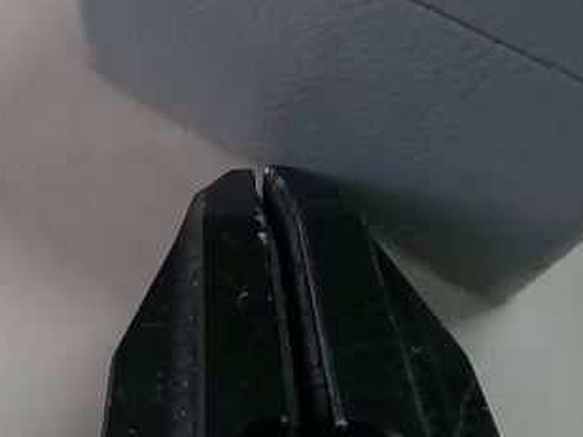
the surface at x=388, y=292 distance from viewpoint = 0.074 m.
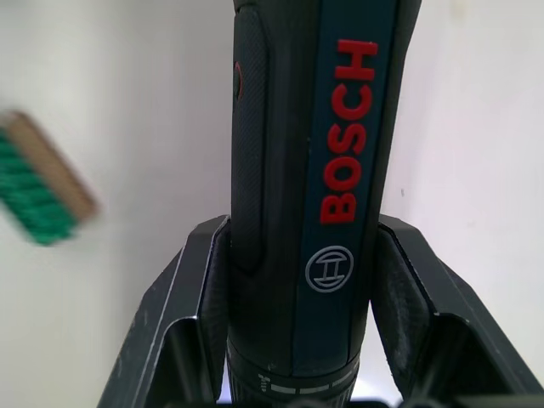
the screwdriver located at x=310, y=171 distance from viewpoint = 0.065 m.
